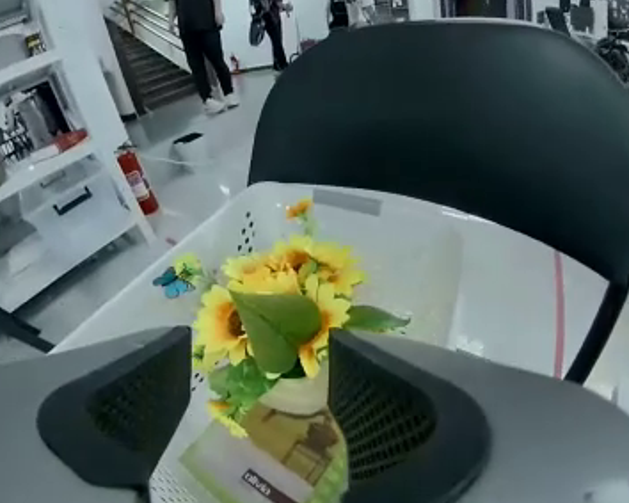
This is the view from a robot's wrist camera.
The z-distance from the camera to the surface at [219, 388] is 0.24 m.
The camera depth at the surface at [436, 100] is 0.23 m.
For the surface at [61, 87] versus the surface at [171, 187], the deeper object is the surface at [171, 187].
The surface at [61, 87] lies at a distance from the surface at [219, 388] of about 1.78 m.
The depth of the surface at [242, 61] is 4.07 m.
